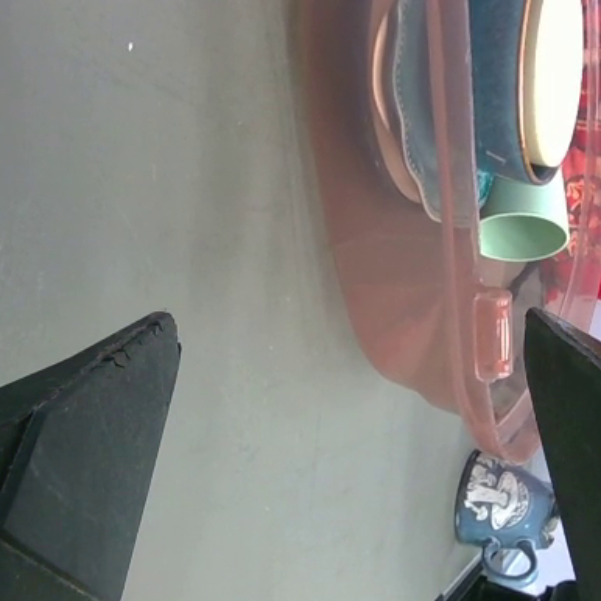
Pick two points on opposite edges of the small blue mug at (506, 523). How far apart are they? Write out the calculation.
True size ≈ 9.5 cm
Opposite edges: (456, 504), (552, 542)
Apparent size = √((552 - 456)² + (542 - 504)²) = 103 px
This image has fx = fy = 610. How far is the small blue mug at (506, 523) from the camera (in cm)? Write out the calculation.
Depth = focal length × true size / apparent size = 610 × 9.5 / 103 = 56.3 cm
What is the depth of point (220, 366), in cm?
28.4
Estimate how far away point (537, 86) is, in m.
0.323
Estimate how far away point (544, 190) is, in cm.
45.2
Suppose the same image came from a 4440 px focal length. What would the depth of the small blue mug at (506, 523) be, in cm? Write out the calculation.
Depth = focal length × true size / apparent size = 4440 × 9.5 / 103 = 409.5 cm
